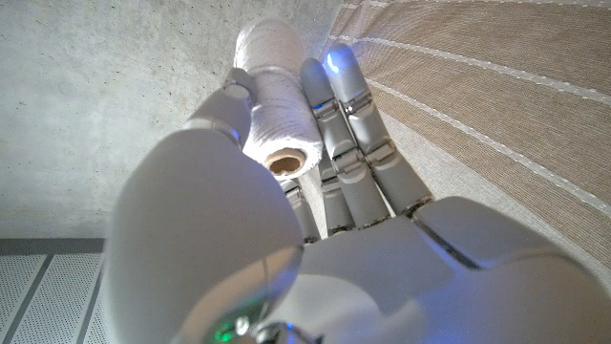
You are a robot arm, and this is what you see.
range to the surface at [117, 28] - 0.693 m
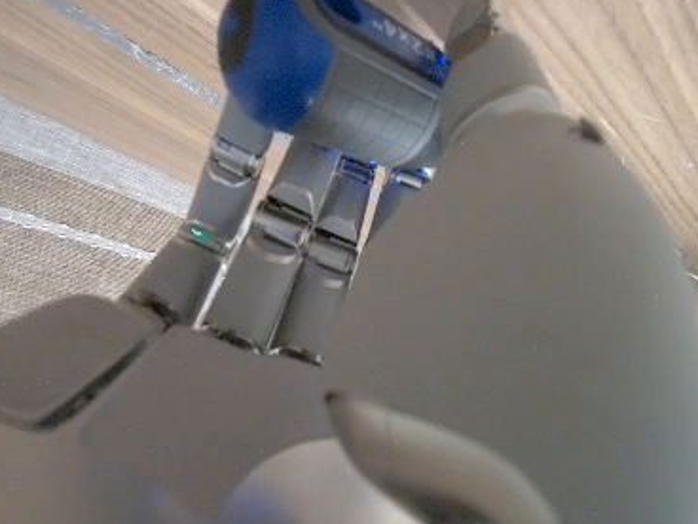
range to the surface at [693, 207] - 0.224 m
